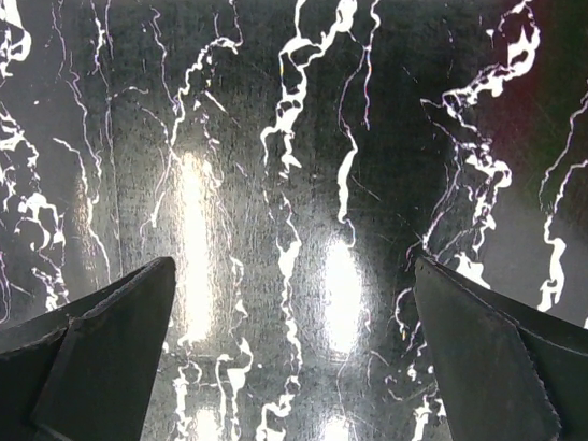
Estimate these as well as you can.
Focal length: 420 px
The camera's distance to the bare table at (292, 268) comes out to 29.9 cm.
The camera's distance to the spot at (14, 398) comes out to 6.7 cm.
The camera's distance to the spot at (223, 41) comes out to 26.1 cm.
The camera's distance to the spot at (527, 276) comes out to 28.0 cm.
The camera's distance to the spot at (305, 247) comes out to 29.4 cm.
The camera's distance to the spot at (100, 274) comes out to 32.0 cm.
